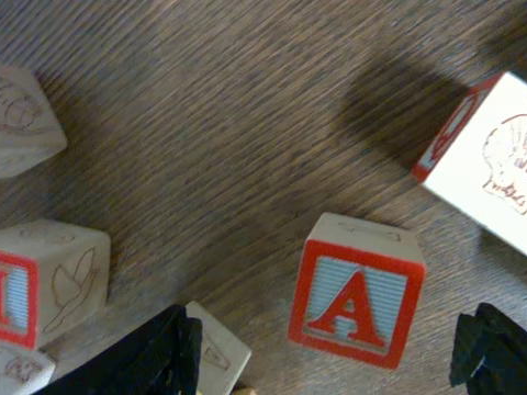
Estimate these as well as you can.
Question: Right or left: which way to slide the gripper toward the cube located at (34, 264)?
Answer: left

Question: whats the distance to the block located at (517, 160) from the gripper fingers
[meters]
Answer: 0.065 m

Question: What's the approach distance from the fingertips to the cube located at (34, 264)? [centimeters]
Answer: 1.5 cm

